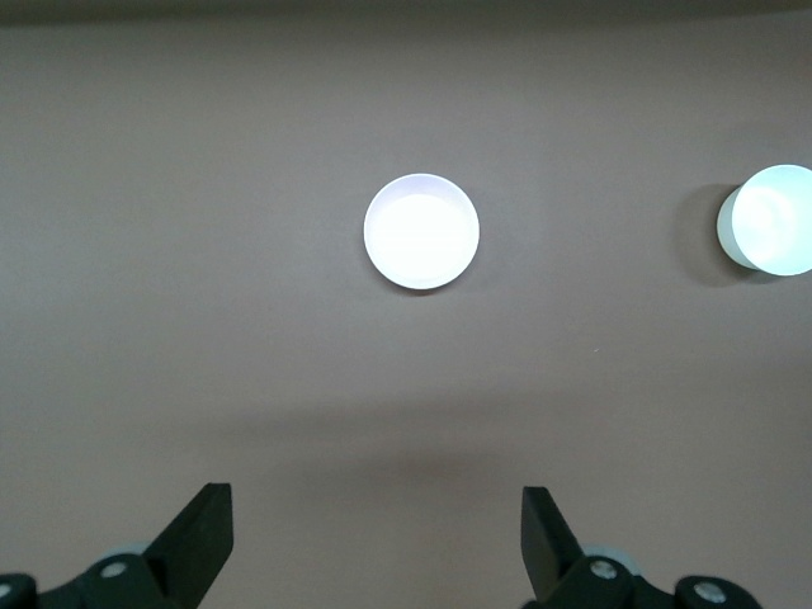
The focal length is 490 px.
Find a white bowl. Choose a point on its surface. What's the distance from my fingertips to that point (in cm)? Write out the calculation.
Where the fingertips would meet: pixel (379, 495), depth ≈ 16.4 cm
White bowl: pixel (421, 222), depth ≈ 54.5 cm
Ahead = object depth - fingertip depth = 54.5 - 16.4 = 38.1 cm
Right of the fingertips ≈ 2.3 cm
Down from the fingertips ≈ -15.9 cm
Straight-line distance = √(ahead² + right² + down²) = √(38.1² + 2.3² + (-15.9)²) = 41.3 cm
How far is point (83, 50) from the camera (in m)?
0.523
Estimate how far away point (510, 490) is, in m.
0.566
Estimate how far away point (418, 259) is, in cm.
54.7
